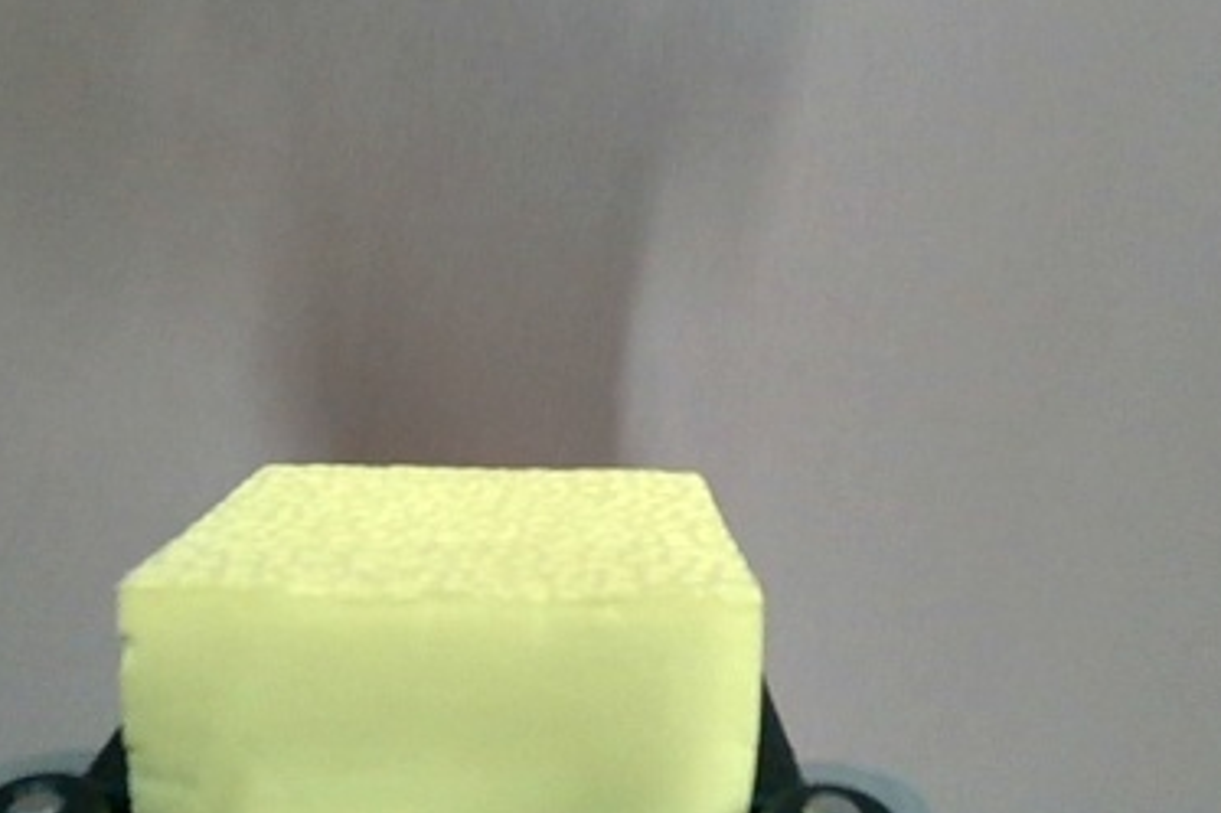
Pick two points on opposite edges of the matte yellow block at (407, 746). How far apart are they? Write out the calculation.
Real size ≈ 5.7 cm
Edges: (128, 746), (755, 746)
Apparent size = 755 - 128 = 627 px
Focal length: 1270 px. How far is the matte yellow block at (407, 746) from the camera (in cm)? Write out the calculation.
Depth = focal length · real size / apparent size = 1270 · 5.7 / 627 = 11.5 cm
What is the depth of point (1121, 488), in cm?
24.9
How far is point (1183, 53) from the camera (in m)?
0.242
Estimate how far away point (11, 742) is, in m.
0.236
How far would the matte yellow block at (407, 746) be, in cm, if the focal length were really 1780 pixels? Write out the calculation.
Depth = focal length · real size / apparent size = 1780 · 5.7 / 627 = 16.2 cm
